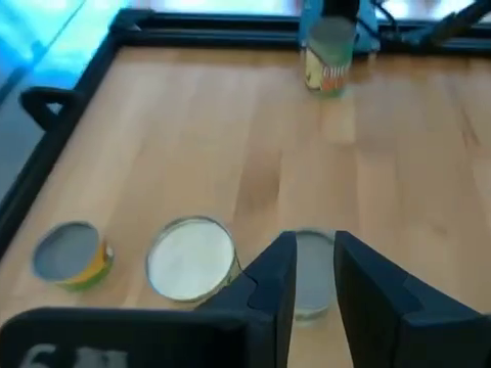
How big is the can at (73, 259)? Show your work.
Physical size ≈ 7.1 cm
Endpoints: (47, 233), (96, 282)
Size in the image = sqrt((96 - 47)^2 + (282 - 233)^2) = 69 px
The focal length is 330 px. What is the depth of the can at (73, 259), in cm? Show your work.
Depth = focal length * physical size / size in the image = 330 * 7.1 / 69 = 34.0 cm
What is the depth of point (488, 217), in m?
0.371
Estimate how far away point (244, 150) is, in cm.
42.9
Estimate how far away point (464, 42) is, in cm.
52.1
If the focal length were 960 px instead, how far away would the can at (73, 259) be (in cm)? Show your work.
Depth = focal length * physical size / size in the image = 960 * 7.1 / 69 = 98.8 cm
